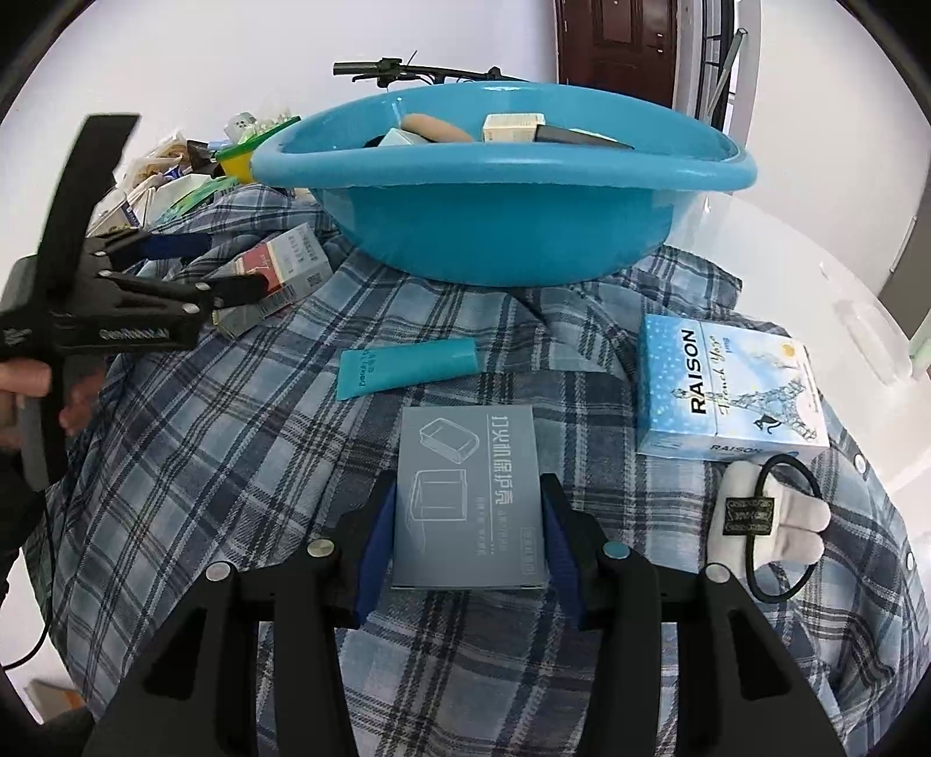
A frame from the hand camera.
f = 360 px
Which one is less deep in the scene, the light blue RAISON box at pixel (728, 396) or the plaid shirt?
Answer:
The closer one is the light blue RAISON box.
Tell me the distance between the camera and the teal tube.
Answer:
I'd say 16.3 cm.
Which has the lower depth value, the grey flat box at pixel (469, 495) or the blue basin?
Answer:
The grey flat box is the nearer one.
